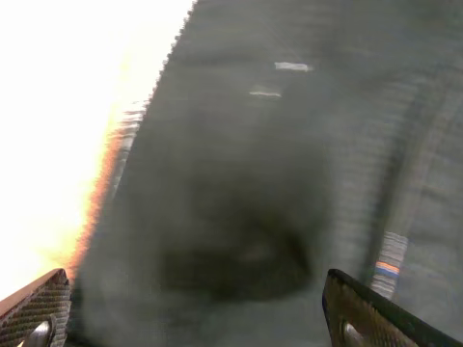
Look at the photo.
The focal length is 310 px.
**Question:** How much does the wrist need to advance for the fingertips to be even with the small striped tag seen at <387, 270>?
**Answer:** Depth-wise, along the approach, the small striped tag seen at <387, 270> lies in front of the fingers by 1.6 inches.

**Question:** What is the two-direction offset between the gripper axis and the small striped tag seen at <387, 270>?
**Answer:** In the gripper frame, pointing the fingers straight at the small striped tag seen at <387, 270> calls for a shift of 3.5 inches right and 1.3 inches down.

